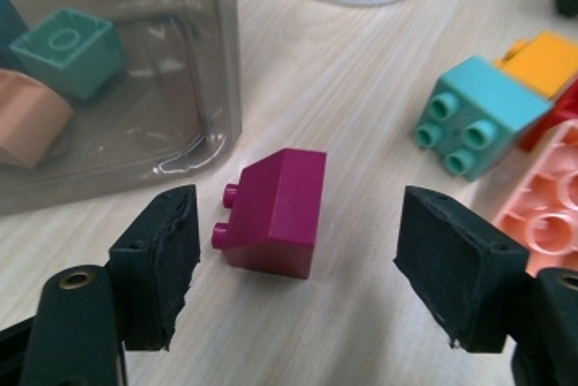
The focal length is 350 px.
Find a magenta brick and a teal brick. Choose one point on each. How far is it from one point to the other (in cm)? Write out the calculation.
Magenta brick: at (275, 212), depth ≈ 10.3 cm
Teal brick: at (478, 113), depth ≈ 11.9 cm
Difference in the image plane ≈ 7.7 cm
Depth difference = 11.9 - 10.3 = 1.6 cm
Straight-line distance = √(difference in the image plane² + depth difference²) = √(7.7² + 1.6²) = 7.9 cm
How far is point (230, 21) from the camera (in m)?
0.20
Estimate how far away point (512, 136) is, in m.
0.11
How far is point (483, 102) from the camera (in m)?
0.12
